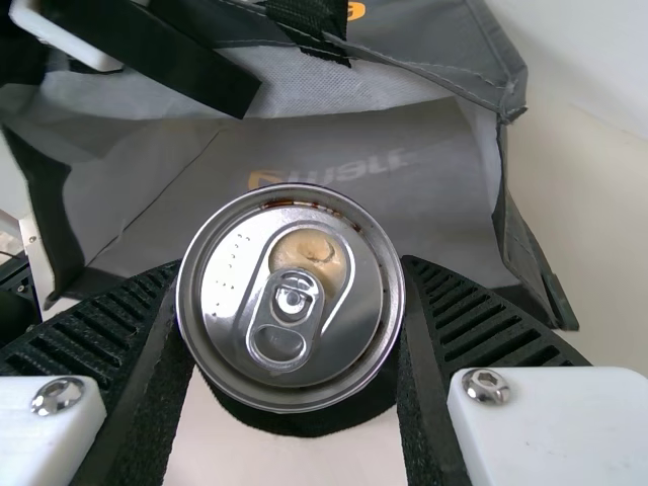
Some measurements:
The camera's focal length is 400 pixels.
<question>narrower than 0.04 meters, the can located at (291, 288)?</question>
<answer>No</answer>
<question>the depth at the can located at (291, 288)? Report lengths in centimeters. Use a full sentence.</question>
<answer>The distance from the camera to the can located at (291, 288) is 9.4 centimeters.</answer>
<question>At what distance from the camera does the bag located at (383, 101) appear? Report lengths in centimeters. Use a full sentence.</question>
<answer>The bag located at (383, 101) appears at a camera distance of 20.4 centimeters.</answer>
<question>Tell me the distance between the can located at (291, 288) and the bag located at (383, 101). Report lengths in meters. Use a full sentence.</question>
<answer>From the can located at (291, 288) to the bag located at (383, 101) it is 0.143 meters.</answer>
